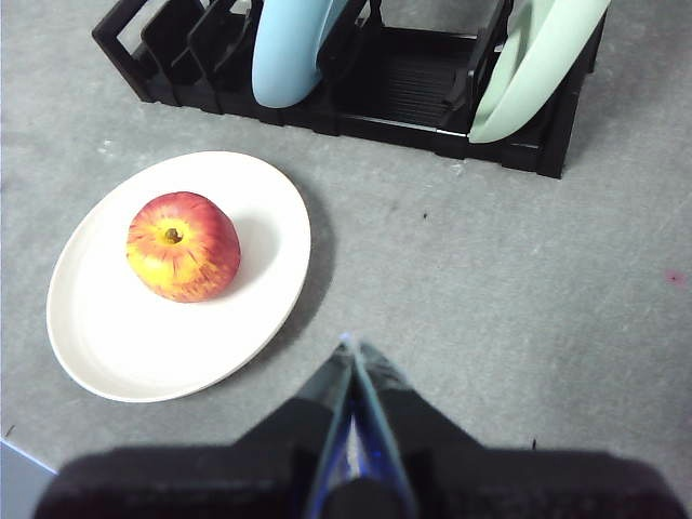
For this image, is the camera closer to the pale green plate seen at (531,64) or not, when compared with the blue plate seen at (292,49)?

yes

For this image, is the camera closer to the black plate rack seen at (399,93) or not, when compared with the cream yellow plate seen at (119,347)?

no

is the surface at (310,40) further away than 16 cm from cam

yes

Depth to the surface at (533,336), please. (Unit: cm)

29.7 cm

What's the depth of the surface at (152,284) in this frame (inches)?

12.3 in

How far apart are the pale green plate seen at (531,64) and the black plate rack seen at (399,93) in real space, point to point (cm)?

18.9 cm

